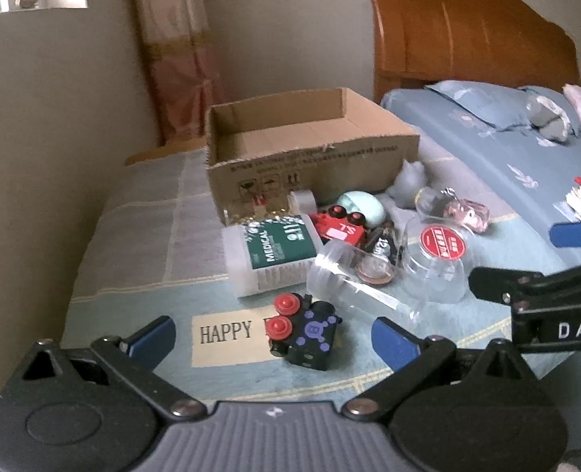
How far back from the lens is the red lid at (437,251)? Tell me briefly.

Around 23.6 centimetres.

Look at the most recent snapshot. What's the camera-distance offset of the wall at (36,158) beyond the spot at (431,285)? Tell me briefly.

By about 5.7 centimetres.

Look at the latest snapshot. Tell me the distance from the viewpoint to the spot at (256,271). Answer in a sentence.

It's roughly 23.7 centimetres from the lens.

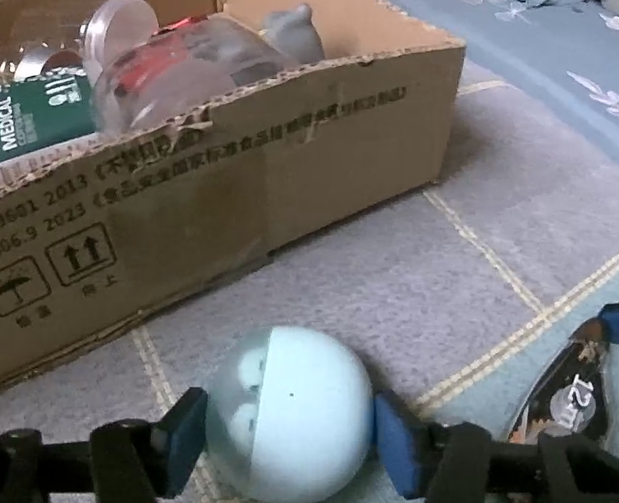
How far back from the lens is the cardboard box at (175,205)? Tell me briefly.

Around 15.4 centimetres.

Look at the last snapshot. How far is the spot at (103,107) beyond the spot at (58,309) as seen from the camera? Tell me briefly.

3.2 centimetres behind.

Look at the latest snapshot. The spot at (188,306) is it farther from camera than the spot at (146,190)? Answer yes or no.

Yes.

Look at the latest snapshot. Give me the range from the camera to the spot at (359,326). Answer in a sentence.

The spot at (359,326) sits about 18.6 centimetres away.

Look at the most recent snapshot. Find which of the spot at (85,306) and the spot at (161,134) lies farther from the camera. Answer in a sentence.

It's the spot at (85,306).

